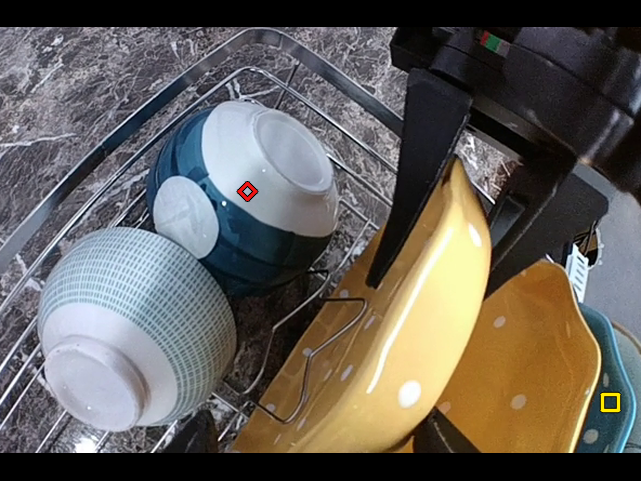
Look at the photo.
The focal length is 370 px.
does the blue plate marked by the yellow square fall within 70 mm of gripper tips No
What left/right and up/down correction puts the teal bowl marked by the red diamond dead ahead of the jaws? 30 mm to the left; 37 mm up
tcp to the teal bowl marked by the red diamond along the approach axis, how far About 93 mm
